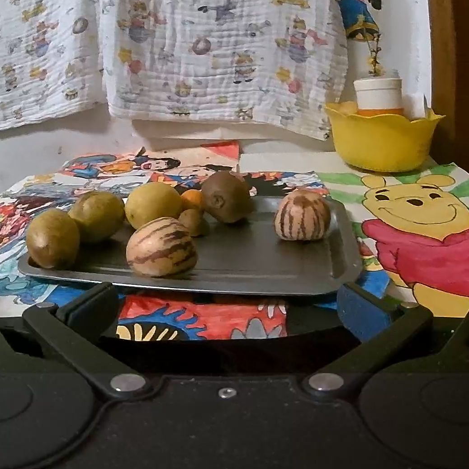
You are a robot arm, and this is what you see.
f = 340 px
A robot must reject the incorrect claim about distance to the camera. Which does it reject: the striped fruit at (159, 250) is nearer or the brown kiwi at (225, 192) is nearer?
the brown kiwi is nearer
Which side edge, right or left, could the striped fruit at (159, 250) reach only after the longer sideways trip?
right
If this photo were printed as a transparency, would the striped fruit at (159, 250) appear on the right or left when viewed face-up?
left
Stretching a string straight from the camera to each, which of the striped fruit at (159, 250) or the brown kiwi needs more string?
the brown kiwi
